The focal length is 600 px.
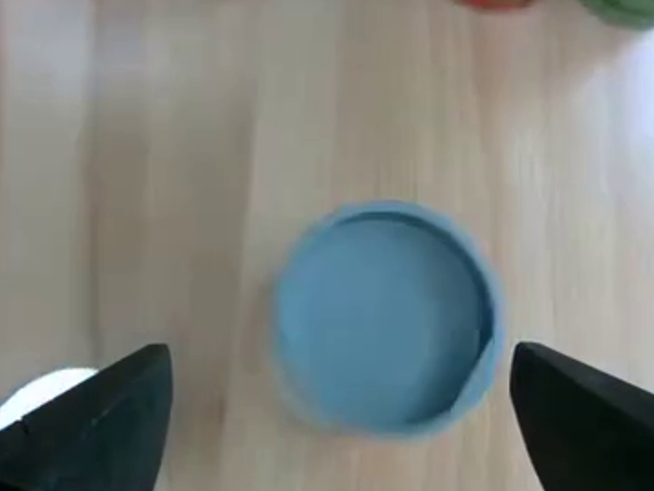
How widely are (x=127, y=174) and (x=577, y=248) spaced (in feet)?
0.834

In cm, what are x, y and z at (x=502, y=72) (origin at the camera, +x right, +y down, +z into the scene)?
(7.5, -7.4, 26.2)

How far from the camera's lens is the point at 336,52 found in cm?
24.6

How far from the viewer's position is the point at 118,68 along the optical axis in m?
0.378

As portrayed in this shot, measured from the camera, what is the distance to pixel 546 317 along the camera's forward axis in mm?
235

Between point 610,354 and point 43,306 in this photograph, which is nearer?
point 610,354

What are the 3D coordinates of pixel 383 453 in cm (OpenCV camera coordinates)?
(2.0, 7.3, 20.5)

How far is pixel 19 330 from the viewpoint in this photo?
12.64 inches

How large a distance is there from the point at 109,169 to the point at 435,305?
0.843 feet

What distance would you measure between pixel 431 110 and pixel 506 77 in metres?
0.040

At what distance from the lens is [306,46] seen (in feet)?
0.798

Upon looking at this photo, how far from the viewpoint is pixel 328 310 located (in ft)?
0.522

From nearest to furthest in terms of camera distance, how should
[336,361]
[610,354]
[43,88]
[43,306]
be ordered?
[336,361]
[610,354]
[43,306]
[43,88]

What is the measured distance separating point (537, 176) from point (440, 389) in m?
0.126

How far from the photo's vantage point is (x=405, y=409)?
6.17 inches

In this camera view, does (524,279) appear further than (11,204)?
No

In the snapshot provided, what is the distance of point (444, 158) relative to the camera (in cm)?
24.4

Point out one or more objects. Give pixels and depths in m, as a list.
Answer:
- can (385,345): 0.162 m
